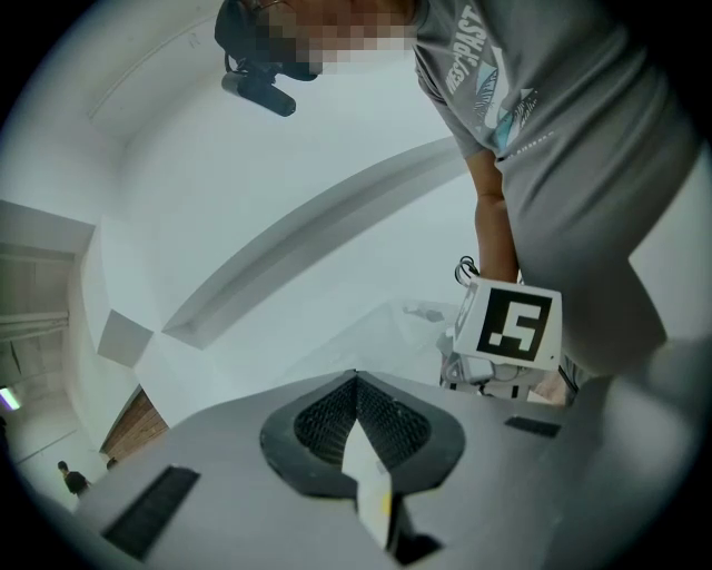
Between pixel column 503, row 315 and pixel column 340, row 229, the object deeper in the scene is pixel column 340, row 229.
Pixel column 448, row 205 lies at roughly 74 cm from the camera.
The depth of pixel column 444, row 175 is 74 cm.
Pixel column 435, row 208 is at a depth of 73 cm.
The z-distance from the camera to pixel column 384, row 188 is 70 cm.
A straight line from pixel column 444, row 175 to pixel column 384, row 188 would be 37 cm long.
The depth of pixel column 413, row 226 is 72 cm.
